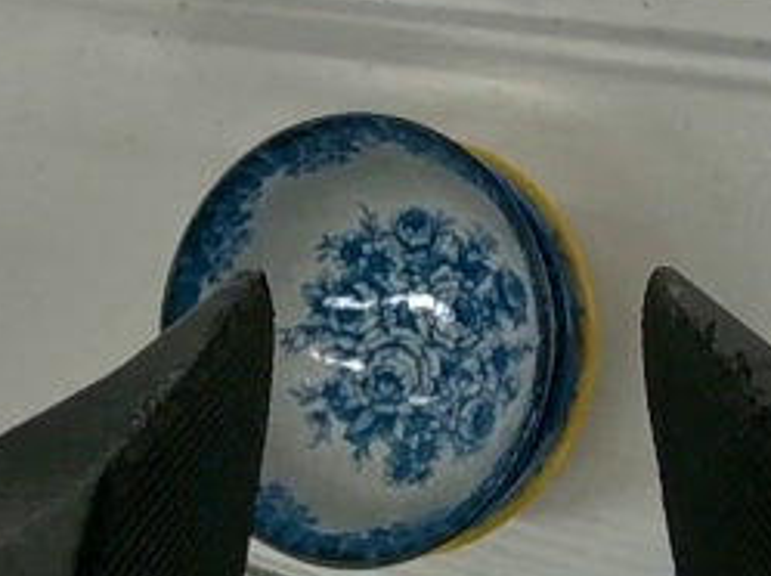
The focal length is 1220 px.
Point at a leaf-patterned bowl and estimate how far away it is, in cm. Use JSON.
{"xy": [422, 320], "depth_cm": 36.4}
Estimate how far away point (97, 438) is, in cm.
9.4
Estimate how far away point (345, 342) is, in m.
0.370
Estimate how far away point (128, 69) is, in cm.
47.7
